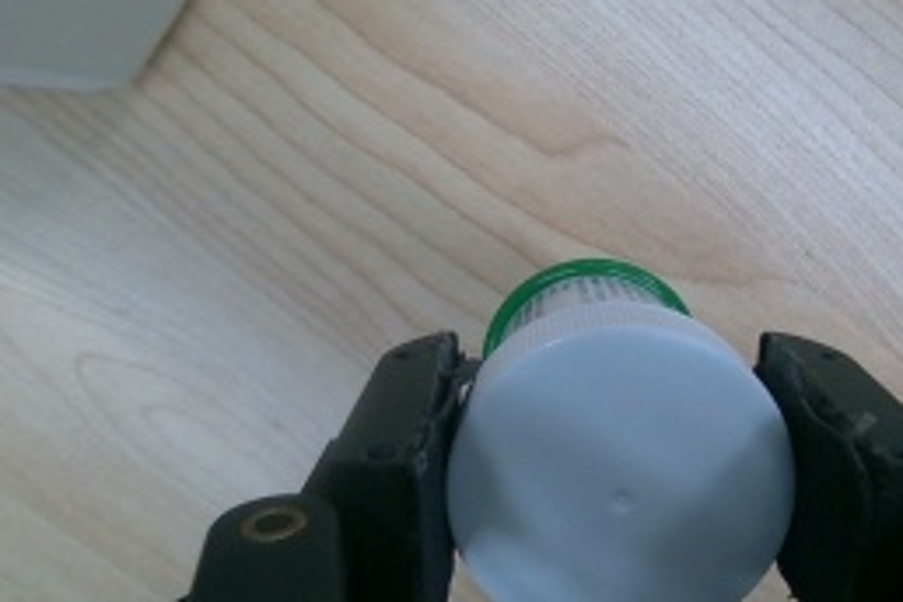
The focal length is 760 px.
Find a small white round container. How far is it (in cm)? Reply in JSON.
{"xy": [617, 470], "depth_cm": 8.5}
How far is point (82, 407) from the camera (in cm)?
20.1
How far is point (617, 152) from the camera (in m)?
0.179
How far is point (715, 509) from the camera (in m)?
0.086
